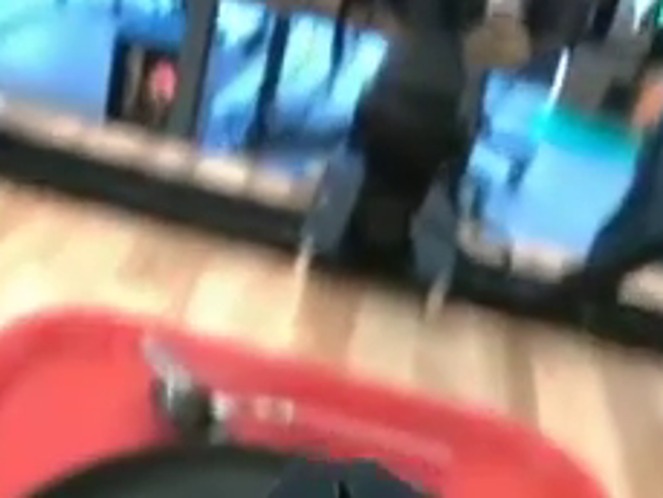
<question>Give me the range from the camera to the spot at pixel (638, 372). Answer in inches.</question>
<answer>28.8 inches</answer>
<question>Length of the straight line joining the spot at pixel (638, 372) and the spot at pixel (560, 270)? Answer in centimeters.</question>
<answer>12.1 centimeters</answer>
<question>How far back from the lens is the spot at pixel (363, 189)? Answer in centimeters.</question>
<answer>74.7 centimeters</answer>
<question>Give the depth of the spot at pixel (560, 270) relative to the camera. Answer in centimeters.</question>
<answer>81.6 centimeters</answer>
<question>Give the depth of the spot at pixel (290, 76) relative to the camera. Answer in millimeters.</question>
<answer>3194 millimeters</answer>
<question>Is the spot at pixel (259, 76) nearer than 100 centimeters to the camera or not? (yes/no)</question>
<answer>no</answer>
